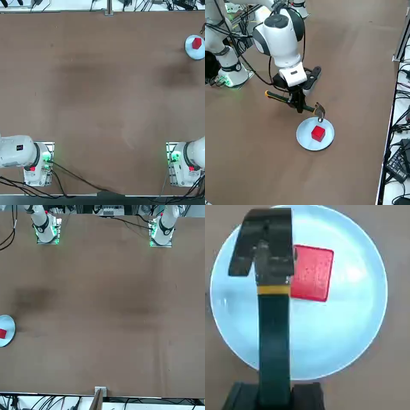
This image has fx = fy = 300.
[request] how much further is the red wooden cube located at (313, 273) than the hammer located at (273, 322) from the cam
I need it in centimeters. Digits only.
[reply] 16.2
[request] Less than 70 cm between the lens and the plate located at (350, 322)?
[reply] yep
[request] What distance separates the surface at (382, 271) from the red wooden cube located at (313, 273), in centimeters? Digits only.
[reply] 8.1
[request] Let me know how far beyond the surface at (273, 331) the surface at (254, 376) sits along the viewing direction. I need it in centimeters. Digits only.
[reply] 21.4
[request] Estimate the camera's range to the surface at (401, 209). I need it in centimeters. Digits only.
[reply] 33.0
